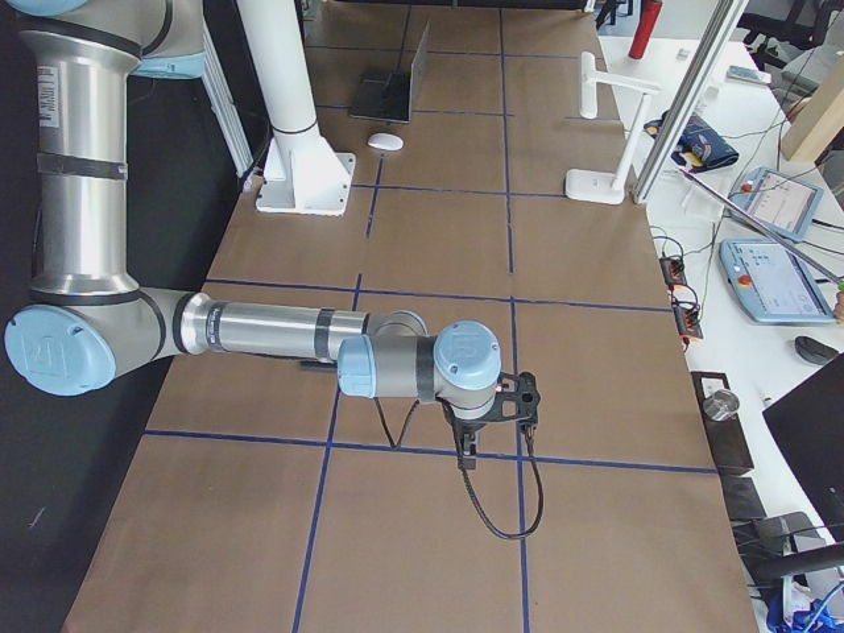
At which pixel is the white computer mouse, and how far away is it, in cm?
(384, 141), 157.1 cm
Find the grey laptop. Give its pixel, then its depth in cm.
(385, 96), 173.8 cm
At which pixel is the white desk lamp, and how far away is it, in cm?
(584, 185), 145.2 cm
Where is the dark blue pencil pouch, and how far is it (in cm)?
(700, 145), 171.6 cm
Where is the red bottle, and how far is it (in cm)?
(646, 20), 200.9 cm
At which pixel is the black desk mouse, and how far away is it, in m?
(816, 352), 1.245 m
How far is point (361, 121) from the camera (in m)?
1.658
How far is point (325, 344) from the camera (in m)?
0.703
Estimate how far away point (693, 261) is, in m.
1.449
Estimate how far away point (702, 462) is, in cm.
100.1
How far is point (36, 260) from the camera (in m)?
0.606
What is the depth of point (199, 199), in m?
1.417
